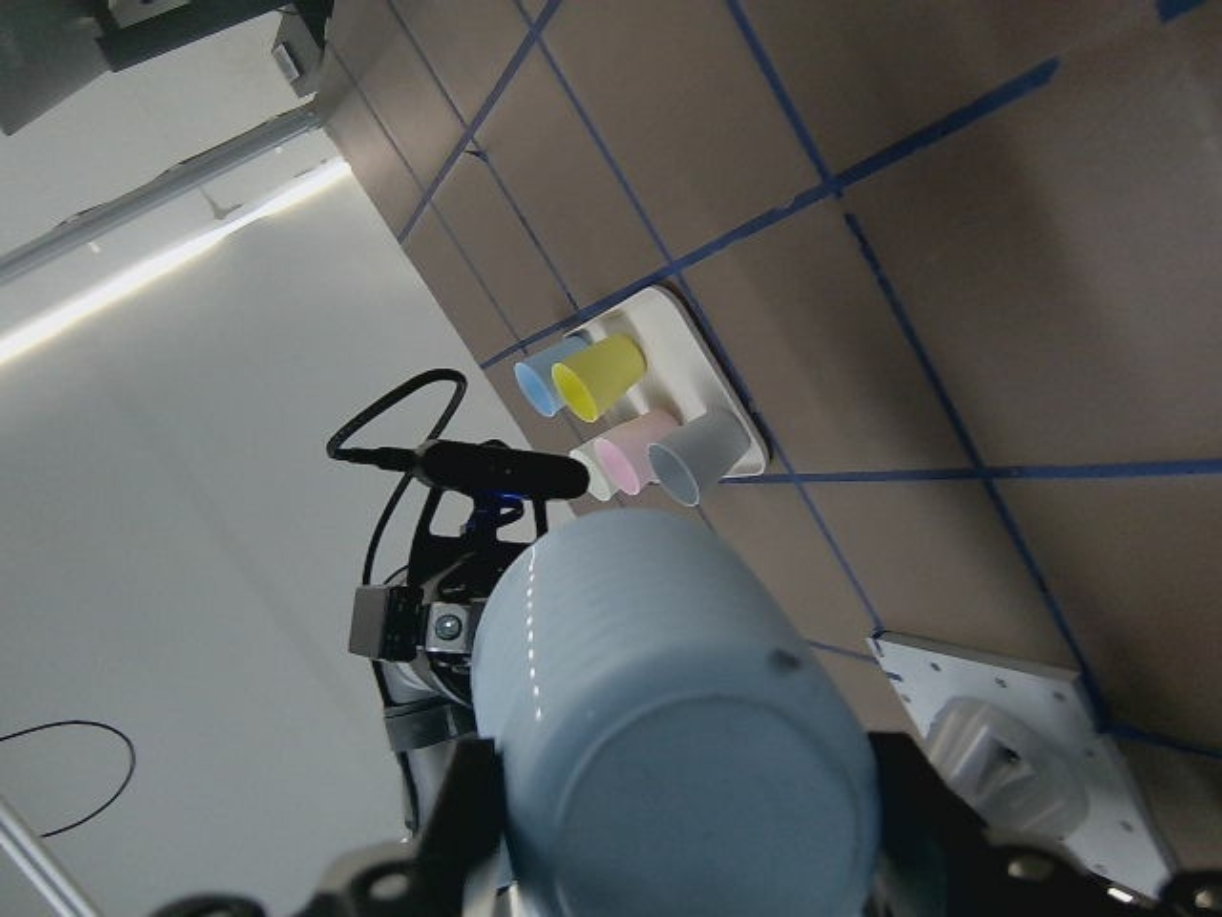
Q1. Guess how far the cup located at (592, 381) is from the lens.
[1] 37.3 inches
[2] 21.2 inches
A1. [1] 37.3 inches

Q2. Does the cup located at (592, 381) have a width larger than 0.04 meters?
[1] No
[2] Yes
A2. [2] Yes

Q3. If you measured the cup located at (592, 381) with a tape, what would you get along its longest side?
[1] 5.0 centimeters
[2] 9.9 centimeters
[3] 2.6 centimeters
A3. [2] 9.9 centimeters

